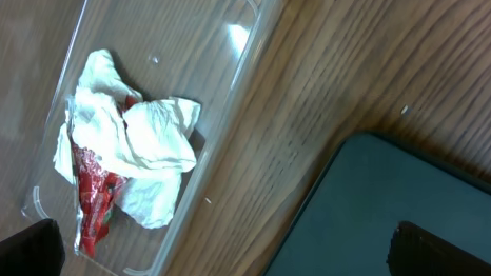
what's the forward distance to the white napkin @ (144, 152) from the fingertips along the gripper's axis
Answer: 15.2 centimetres ahead.
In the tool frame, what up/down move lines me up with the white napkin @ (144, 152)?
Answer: Shift 6.4 centimetres down.
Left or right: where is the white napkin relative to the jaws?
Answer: Confirmed: left.
